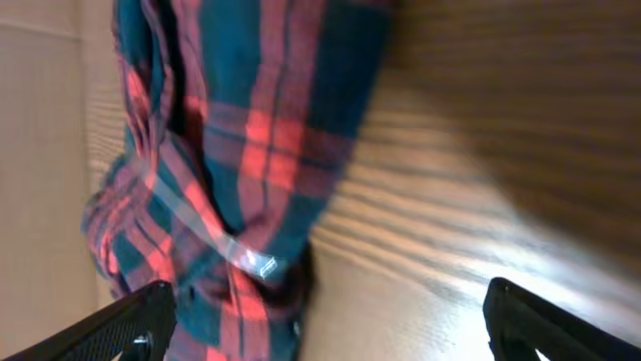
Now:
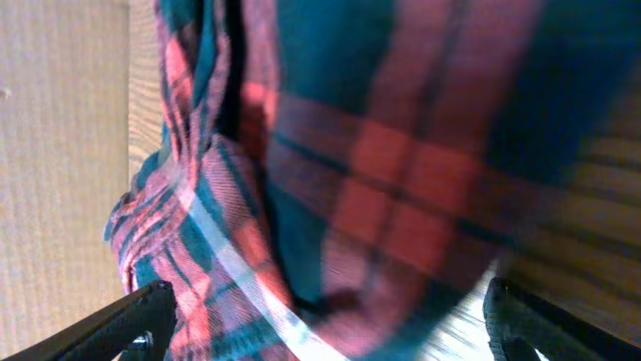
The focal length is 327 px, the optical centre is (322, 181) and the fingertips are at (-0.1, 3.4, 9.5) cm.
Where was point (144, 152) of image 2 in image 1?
[105, 163]
